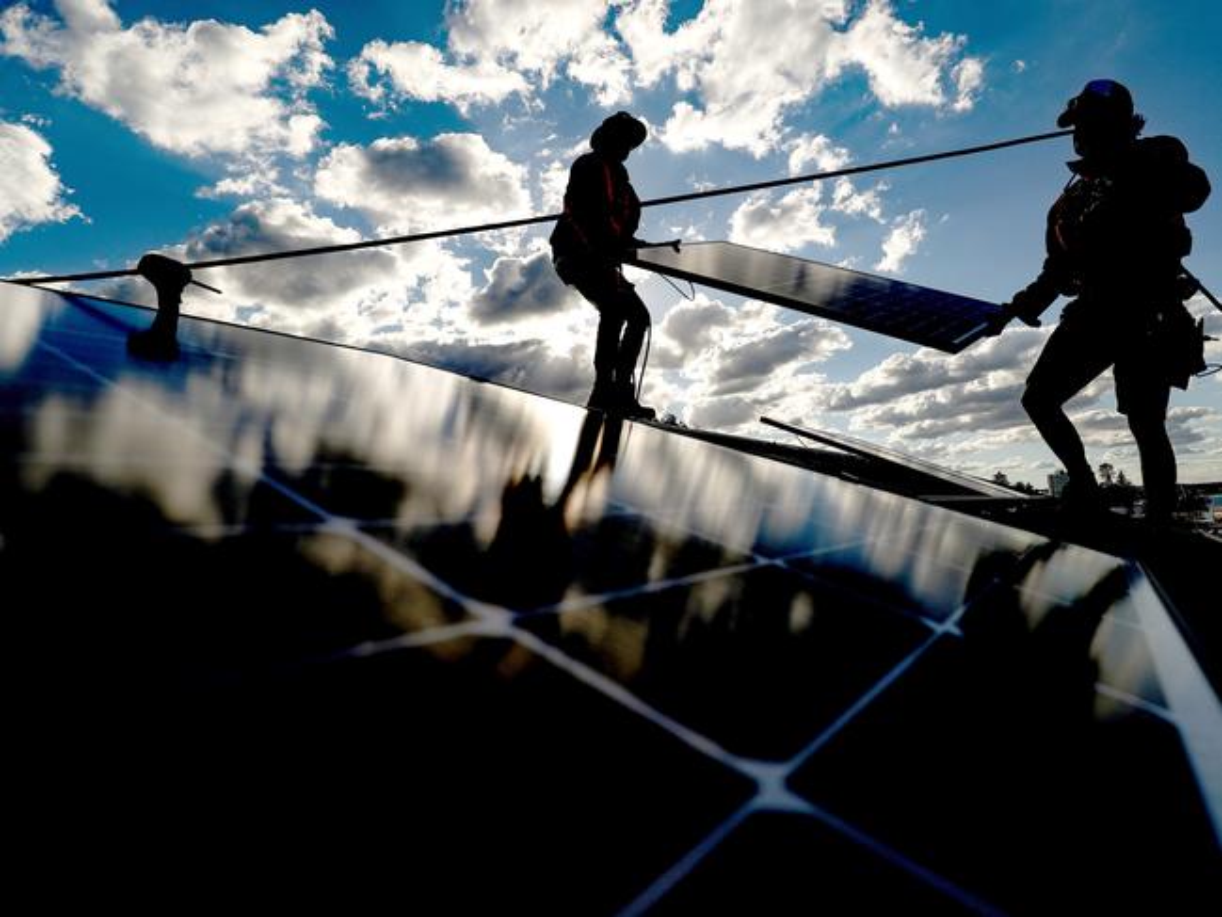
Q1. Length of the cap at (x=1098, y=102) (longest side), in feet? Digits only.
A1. 1.0

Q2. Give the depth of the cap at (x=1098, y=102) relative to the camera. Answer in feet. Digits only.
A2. 9.2

